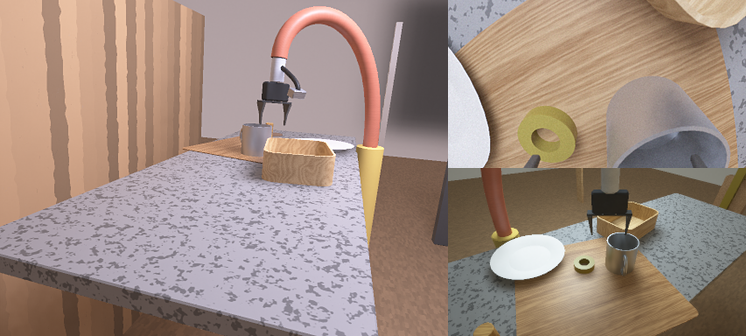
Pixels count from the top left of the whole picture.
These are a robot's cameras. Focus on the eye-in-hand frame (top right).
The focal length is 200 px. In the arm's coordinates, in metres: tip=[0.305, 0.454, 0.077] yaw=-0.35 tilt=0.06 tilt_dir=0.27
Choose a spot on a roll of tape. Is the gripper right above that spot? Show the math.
Roll of tape: pixel (554, 123)
Where the gripper would land: (610, 96)
Error right in the image ≈ -0.056 m
Error up in the image ≈ -0.019 m
Image right, in the arm's axes = (cos(yaw), sin(yaw)) = (cos(-0.35), sin(-0.35)) = (0.939, -0.343)
Image up, in the arm's axes = (-sin(yaw), cos(yaw)) = (0.343, 0.939)
Move = error right · image right + error up · image up = -0.056 · (0.939, -0.343) + (-0.019) · (0.343, 0.939) = (-0.059, 0.001) m
Target = tip + move = (0.305, 0.454) + (-0.059, 0.001) = (0.246, 0.455) m
Distance to move = √((-0.059)² + 0.001²) = 0.059 m
Lined up (within 0.02 m)? 0.059 ≥ 0.02, so no
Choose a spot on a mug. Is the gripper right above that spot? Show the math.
Mug: pixel (663, 156)
Where the gripper would land: (610, 96)
Error right in the image ≈ 0.056 m
Error up in the image ≈ -0.065 m
Image right, in the arm's axes = (cos(yaw), sin(yaw)) = (cos(-0.35), sin(-0.35)) = (0.939, -0.343)
Image up, in the arm's axes = (-sin(yaw), cos(yaw)) = (0.343, 0.939)
Move = error right · image right + error up · image up = 0.056 · (0.939, -0.343) + (-0.065) · (0.343, 0.939) = (0.030, -0.080) m
Target = tip + move = (0.305, 0.454) + (0.030, -0.080) = (0.335, 0.374) m
Distance to move = √(0.030² + (-0.080)²) = 0.085 m
Lined up (within 0.02 m)? 0.085 ≥ 0.02, so no
